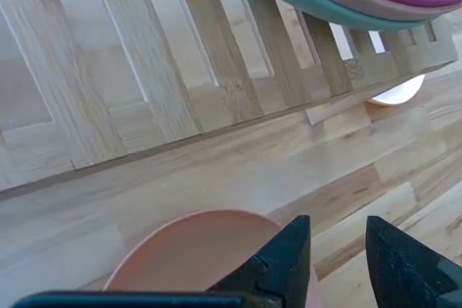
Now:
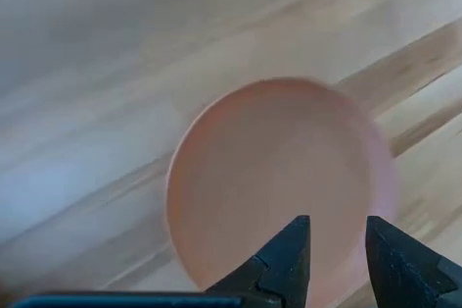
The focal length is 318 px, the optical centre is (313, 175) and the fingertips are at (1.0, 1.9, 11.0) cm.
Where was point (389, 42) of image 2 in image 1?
[317, 179]
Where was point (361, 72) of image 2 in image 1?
[292, 203]
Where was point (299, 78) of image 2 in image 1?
[236, 210]
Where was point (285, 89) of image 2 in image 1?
[223, 220]
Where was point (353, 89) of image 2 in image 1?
[285, 218]
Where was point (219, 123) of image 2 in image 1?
[159, 249]
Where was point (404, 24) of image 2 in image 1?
[332, 164]
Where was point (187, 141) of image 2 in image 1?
[130, 260]
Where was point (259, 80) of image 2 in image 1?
[202, 212]
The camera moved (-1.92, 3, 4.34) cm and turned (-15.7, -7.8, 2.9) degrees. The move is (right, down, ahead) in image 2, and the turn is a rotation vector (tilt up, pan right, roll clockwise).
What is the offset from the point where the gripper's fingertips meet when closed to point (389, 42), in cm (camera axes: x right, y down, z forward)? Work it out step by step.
Match in image 1: (317, 179)
Lens distortion: small
With the camera's turn undone = (317, 179) rotated by (15.7, 7.8, -2.9) degrees = (360, 88)
Shift in y = 88 - 42 = 46 px
Pixels from centre = 88 - 175 = -87 px
Depth = (focal length * move down - pixels from centre * move ahead) / shift = (318 * 3 - (-87) * 4.34) / 46 = (954 - (-377.58)) / 46 = 1331.58 / 46 = 28.9 cm
Right of the camera = (x - centre x) * depth / focal length = (389 - 313) * 28.9 / 318 = 6.9 cm
Down from the camera = (y - centre y) * depth / focal length = (42 - 175) * 28.9 / 318 = -12.1 cm
Offset = (right, down, depth) - fingertips = (6.9, -12.1, 28.9) - (1.0, 1.9, 11.0) = (5.9, -14.0, 17.9) cm
Would closing now pinch that exact spot? no
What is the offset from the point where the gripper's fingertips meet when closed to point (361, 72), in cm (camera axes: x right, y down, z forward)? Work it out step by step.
Match in image 1: (292, 203)
Lens distortion: small
With the camera's turn undone = (292, 203) rotated by (15.7, 7.8, -2.9) degrees = (335, 115)
Shift in y = 115 - 72 = 43 px
Pixels from centre = 115 - 175 = -60 px
Depth = (focal length * move down - pixels from centre * move ahead) / shift = (318 * 3 - (-60) * 4.34) / 43 = (954 - (-260.4)) / 43 = 1214.4 / 43 = 28.2 cm
Right of the camera = (x - centre x) * depth / focal length = (361 - 313) * 28.2 / 318 = 4.3 cm
Down from the camera = (y - centre y) * depth / focal length = (72 - 175) * 28.2 / 318 = -9.1 cm
Offset = (right, down, depth) - fingertips = (4.3, -9.1, 28.2) - (1.0, 1.9, 11.0) = (3.3, -11.0, 17.2) cm
Would closing now pinch that exact spot? no
